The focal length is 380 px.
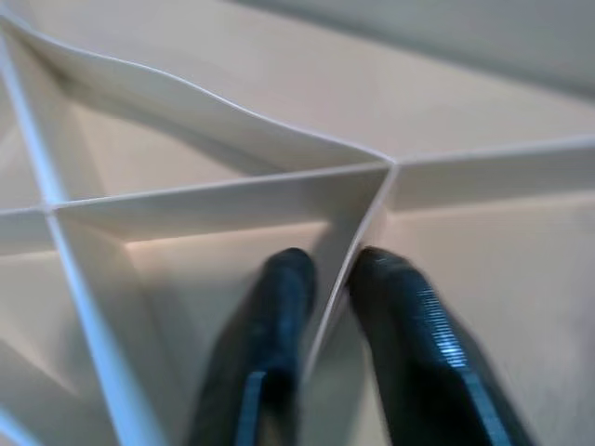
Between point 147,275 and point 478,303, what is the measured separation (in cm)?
9.8

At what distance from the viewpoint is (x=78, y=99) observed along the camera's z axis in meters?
0.15

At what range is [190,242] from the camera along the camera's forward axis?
0.396ft

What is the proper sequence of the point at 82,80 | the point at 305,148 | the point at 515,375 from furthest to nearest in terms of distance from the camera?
the point at 82,80 → the point at 305,148 → the point at 515,375

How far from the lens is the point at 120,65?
0.14 metres

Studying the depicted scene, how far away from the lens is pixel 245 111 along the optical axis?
0.13 meters

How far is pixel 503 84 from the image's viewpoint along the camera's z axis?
0.11 m

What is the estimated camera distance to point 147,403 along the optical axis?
0.283ft

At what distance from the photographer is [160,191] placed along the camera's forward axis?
0.11 meters

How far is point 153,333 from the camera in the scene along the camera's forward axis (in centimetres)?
10.9

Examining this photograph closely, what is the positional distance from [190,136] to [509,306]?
0.381 ft

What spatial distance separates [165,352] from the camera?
0.11m

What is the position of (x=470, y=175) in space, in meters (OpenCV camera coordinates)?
(0.048, -0.014, 0.107)

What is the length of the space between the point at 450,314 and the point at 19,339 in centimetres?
11.4

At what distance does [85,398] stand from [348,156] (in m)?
0.10

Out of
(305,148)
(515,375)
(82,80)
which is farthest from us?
(82,80)

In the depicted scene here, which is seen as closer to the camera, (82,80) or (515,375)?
(515,375)

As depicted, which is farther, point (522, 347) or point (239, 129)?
point (239, 129)

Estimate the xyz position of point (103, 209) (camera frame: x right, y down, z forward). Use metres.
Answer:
(-0.060, -0.004, 0.112)

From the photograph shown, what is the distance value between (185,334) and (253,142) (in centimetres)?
6.4

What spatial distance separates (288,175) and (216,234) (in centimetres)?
3.4

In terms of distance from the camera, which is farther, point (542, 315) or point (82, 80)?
point (82, 80)

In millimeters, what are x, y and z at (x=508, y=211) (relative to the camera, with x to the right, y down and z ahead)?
(60, -3, 108)
